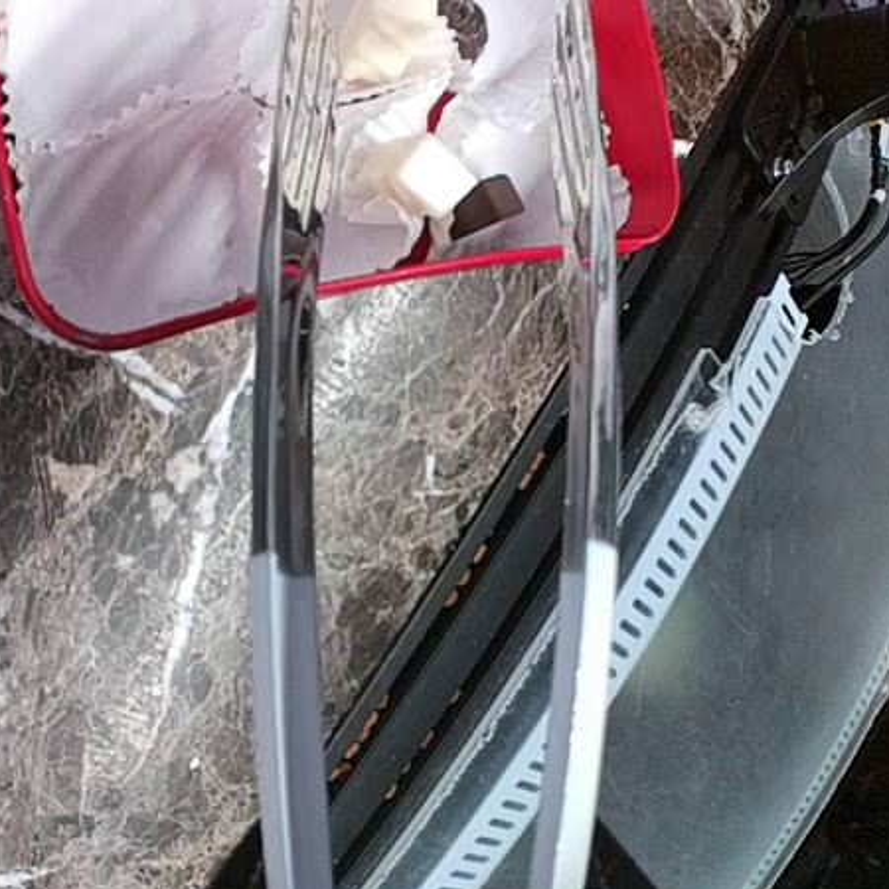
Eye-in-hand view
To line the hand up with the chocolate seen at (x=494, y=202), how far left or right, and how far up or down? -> Correction is 0.02 m right and 0.08 m up.
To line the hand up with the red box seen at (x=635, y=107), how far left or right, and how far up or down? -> Correction is 0.07 m right and 0.12 m up.
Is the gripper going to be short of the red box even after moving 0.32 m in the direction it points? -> no
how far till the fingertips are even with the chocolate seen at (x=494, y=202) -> About 0.15 m along the axis.
